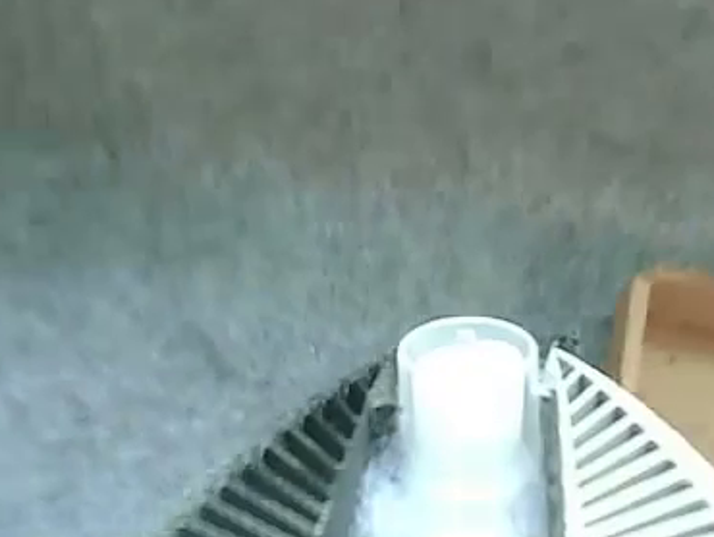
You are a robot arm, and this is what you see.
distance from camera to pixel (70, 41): 0.339m
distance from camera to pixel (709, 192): 0.310m
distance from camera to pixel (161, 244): 0.316m
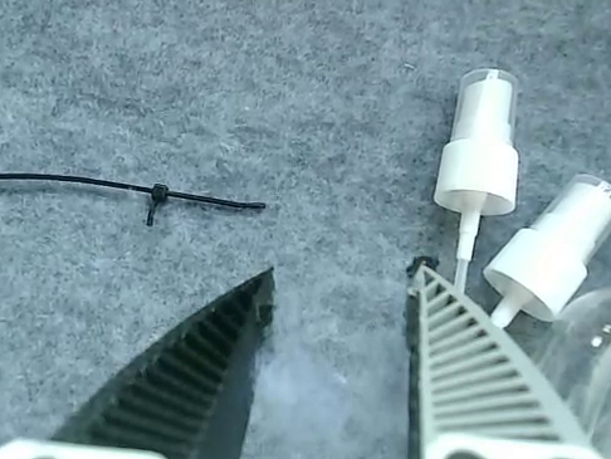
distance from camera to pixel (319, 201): 0.182m
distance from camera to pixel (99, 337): 0.177m
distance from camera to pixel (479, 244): 0.179m
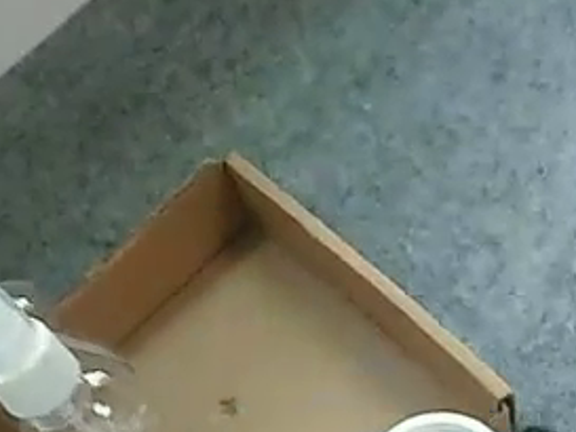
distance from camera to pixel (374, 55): 0.443m
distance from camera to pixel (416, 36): 0.441m
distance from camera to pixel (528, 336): 0.351m
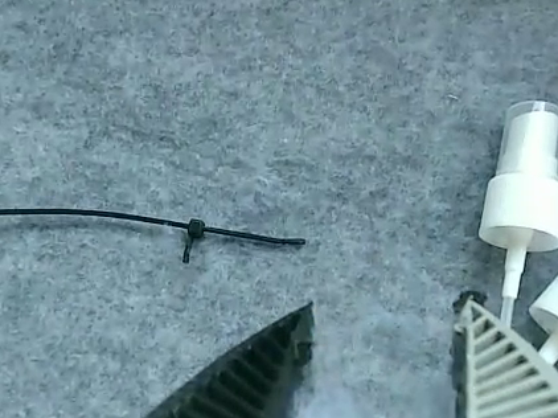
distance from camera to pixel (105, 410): 0.182m
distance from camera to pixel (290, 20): 0.207m
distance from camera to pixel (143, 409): 0.180m
